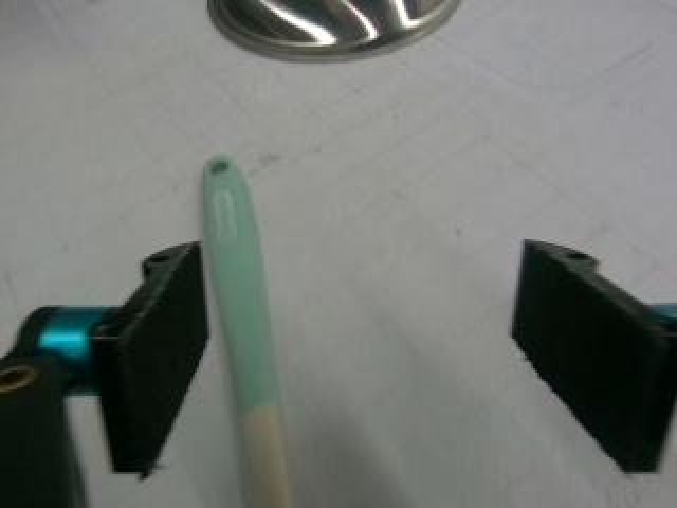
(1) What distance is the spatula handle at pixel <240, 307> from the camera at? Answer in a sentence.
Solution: Relative to the camera, the spatula handle at pixel <240, 307> sits at a depth of 15.6 centimeters.
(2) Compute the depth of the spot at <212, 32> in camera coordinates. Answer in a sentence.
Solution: Along the camera's viewing axis, the spot at <212, 32> is 25.0 centimeters out.
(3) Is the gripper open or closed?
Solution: The gripper is open.
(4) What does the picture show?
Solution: A green and beige utensil handle lies on a pale surface between two black gripper fingers, with part of a shiny metal object at the top.
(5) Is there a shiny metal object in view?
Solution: Yes, part of a shiny metal object is visible.
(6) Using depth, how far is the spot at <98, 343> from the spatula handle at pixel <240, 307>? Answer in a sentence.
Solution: The distance from the spot at <98, 343> to the spatula handle at pixel <240, 307> is 9.4 centimeters.
